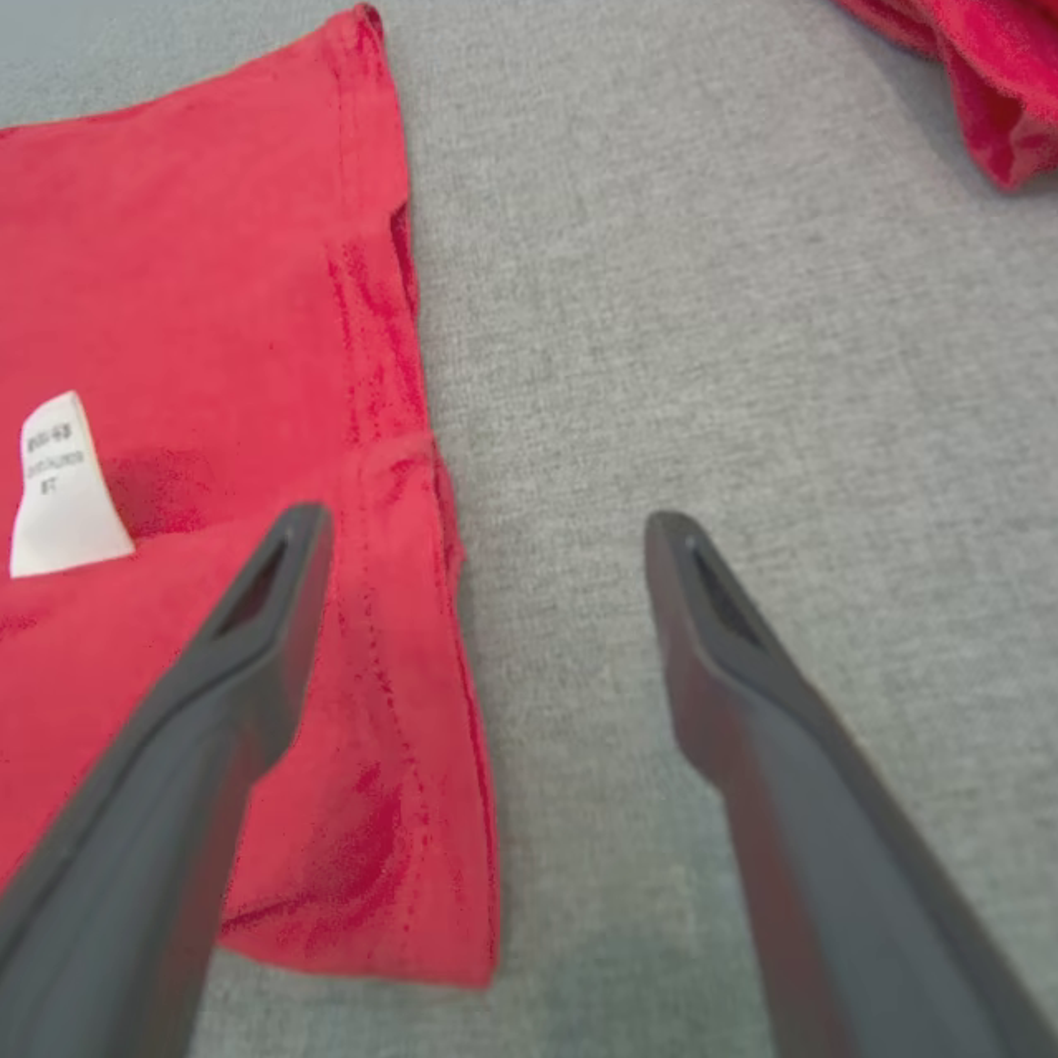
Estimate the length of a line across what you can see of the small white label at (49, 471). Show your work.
True size ≈ 3.1 cm
Endpoints: (34, 410), (74, 568)
Size in pixels = √((74 - 34)² + (568 - 410)²) = 163 px
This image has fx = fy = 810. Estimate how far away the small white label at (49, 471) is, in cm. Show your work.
Depth = focal length × true size / size in pixels = 810 × 3.1 / 163 = 15.4 cm
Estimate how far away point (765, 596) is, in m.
0.131
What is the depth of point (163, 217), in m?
0.210
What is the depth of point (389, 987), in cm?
12.0
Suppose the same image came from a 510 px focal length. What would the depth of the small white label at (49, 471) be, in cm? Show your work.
Depth = focal length × true size / size in pixels = 510 × 3.1 / 163 = 9.7 cm
